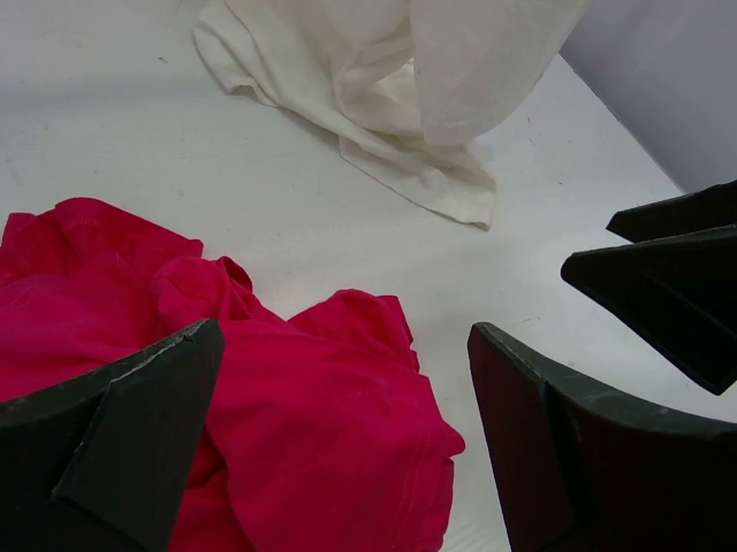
The surface at (x=636, y=212) has a depth from the camera of 26.6 cm.
The distance from the camera to the surface at (x=615, y=77) is 70.4 cm.
The 3D distance between the surface at (x=131, y=109) and the surface at (x=22, y=303) comes to 23.0 cm.
In this image, the depth of the surface at (x=461, y=358) is roughly 37.2 cm.
The distance from the camera to the surface at (x=22, y=303) is 26.3 cm.
Looking through the camera, the surface at (x=297, y=255) is about 38.2 cm away.
